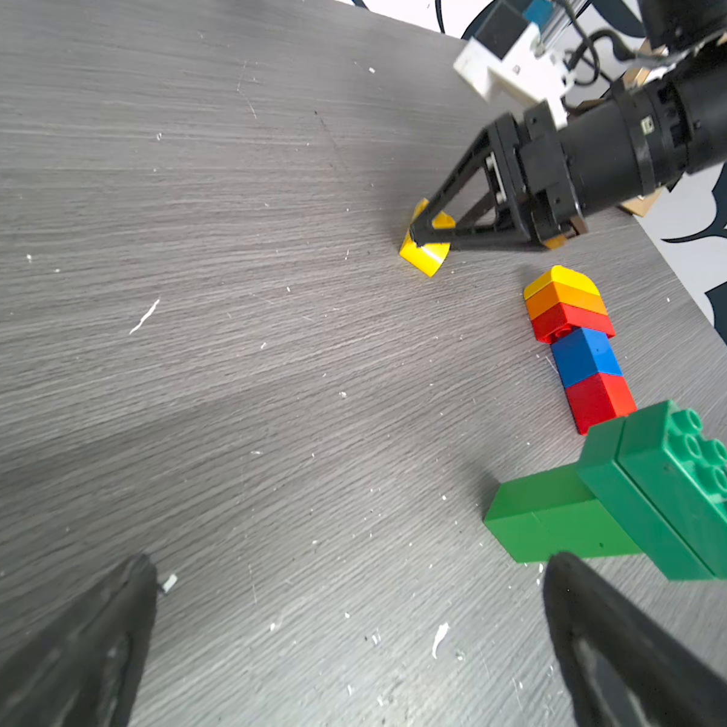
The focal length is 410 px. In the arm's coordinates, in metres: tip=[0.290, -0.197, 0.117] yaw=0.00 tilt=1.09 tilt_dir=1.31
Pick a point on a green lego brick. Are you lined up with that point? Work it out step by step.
Green lego brick: at (678, 463)
Where the gripper would land if lowered straight down: (239, 599)
Gap right in the image ≈ 0.138 m
Gap up in the image ≈ 0.040 m
Image right, in the arm's axes = (cos(yaw), sin(yaw)) = (cos(0.00), sin(0.00)) = (1.000, 0.000)
Image up, in the arm's axes = (-sin(yaw), cos(yaw)) = (0.000, 1.000)
Move = gap right × image right + gap up × image up = 0.138 × (1.000, 0.000) + 0.040 × (0.000, 1.000) = (0.138, 0.040) m
New position = tip + move = (0.290, -0.197) + (0.138, 0.040) = (0.428, -0.157) m
Length of the move = √(0.138² + 0.040²) = 0.144 m
Lined up (within 0.02 m)? 0.144 ≥ 0.02, so no
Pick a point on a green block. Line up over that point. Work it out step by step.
Green block: at (548, 516)
Where the gripper would land if lowered straight down: (239, 599)
Gap right in the image ≈ 0.142 m
Gap up in the image ≈ 0.034 m
Image right, in the arm's axes = (cos(yaw), sin(yaw)) = (cos(0.00), sin(0.00)) = (1.000, 0.000)
Image up, in the arm's axes = (-sin(yaw), cos(yaw)) = (0.000, 1.000)
Move = gap right × image right + gap up × image up = 0.142 × (1.000, 0.000) + 0.034 × (0.000, 1.000) = (0.142, 0.034) m
New position = tip + move = (0.290, -0.197) + (0.142, 0.034) = (0.432, -0.163) m
Length of the move = √(0.142² + 0.034²) = 0.146 m
Lined up to begin with (within 0.02 m)? 0.146 ≥ 0.02, so no
